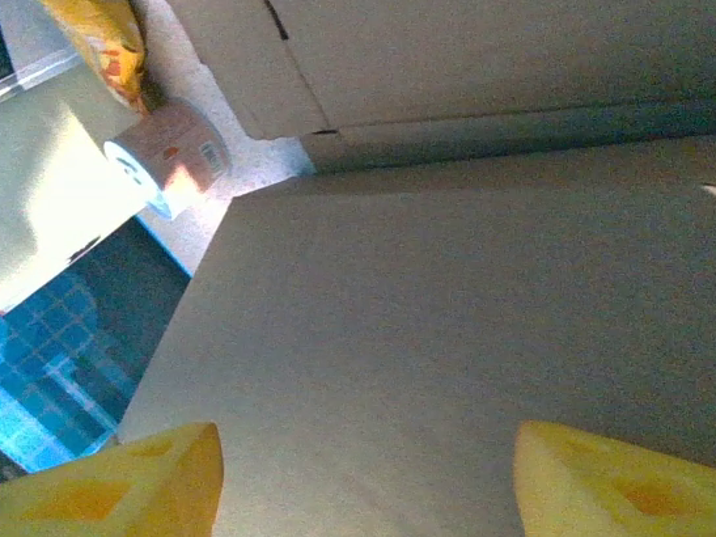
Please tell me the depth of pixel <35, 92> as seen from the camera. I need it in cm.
41.0 cm
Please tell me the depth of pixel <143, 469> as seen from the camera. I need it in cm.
7.3 cm
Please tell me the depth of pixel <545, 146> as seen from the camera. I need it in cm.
19.7 cm
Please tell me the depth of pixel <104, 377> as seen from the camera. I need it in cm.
79.3 cm
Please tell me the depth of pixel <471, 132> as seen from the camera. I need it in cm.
21.6 cm
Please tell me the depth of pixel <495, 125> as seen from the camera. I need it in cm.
20.5 cm
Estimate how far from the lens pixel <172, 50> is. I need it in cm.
35.1 cm
